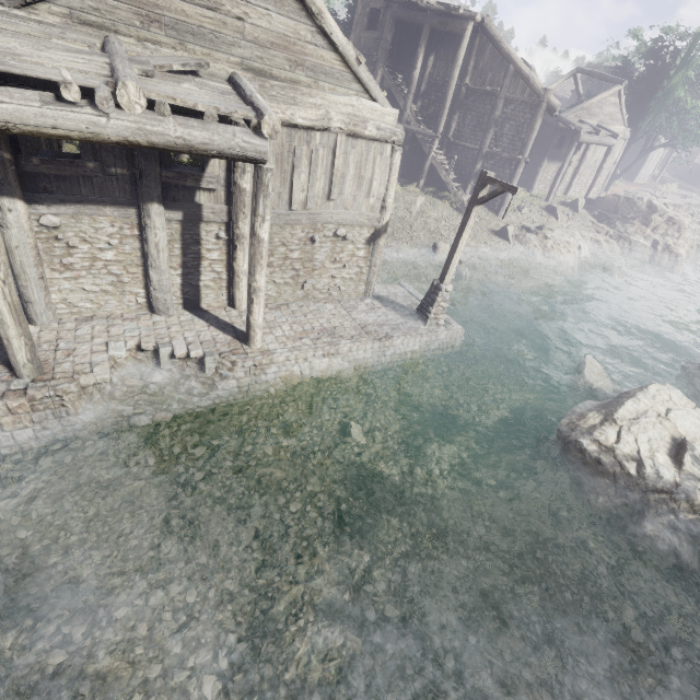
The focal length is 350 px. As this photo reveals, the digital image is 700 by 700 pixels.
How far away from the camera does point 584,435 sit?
8695mm

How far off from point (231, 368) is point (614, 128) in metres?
37.7

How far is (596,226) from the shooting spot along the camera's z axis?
2714 cm

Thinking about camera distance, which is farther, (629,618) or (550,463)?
(550,463)

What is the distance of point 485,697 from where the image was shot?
553 centimetres

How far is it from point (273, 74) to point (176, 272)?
5.40 metres

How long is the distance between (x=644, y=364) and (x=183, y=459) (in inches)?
713

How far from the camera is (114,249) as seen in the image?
853 centimetres

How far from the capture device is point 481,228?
22094 mm

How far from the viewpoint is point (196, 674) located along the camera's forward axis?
5.19 metres

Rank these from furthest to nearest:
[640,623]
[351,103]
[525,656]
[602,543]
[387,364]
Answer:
[387,364] → [351,103] → [602,543] → [640,623] → [525,656]

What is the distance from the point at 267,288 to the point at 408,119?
1708 cm

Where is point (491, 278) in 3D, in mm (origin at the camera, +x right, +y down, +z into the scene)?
(7411, -3748, 18312)

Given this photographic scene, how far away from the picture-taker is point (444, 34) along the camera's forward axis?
68.0ft

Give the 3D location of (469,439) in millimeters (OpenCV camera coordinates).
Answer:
(3392, 2525, 9914)

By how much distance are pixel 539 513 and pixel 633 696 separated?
3.17 metres

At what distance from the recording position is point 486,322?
15148 millimetres

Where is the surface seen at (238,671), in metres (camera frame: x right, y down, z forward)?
(-1.68, 4.86, 5.30)

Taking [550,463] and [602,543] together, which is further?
[550,463]

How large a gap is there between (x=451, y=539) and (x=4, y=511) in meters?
8.66

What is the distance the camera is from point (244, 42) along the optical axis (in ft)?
24.5

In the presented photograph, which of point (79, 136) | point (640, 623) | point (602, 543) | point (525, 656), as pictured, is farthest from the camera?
point (602, 543)

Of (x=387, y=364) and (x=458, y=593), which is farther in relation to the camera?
(x=387, y=364)
